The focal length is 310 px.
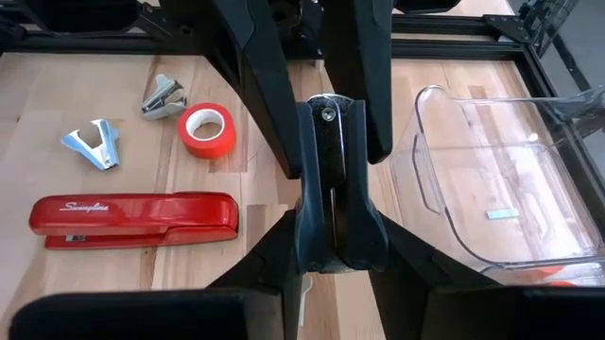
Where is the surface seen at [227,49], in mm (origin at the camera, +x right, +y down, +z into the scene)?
(-29, -44, 111)

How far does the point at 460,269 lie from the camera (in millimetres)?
66

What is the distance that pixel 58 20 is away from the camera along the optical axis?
4.80 inches

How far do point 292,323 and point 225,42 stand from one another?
95 mm

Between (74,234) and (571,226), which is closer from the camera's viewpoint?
(74,234)

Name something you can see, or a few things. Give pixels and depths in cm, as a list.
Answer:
- red stapler (133,219): 26.5 cm
- tabletop (57,94): 37.4 cm

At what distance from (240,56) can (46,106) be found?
1.330ft

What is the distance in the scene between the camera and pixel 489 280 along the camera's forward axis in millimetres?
61

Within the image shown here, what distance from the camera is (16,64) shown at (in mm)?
387

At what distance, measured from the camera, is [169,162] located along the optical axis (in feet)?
1.142

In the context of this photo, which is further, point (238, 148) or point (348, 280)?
point (238, 148)

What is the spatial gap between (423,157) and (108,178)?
1.205 feet

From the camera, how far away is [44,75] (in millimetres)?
385

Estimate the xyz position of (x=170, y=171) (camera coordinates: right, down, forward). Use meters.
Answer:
(-0.154, 0.001, 0.344)

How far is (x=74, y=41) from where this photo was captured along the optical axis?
400 millimetres

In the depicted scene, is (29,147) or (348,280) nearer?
(348,280)

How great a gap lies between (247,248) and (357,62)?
257mm

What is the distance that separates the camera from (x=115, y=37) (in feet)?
1.338
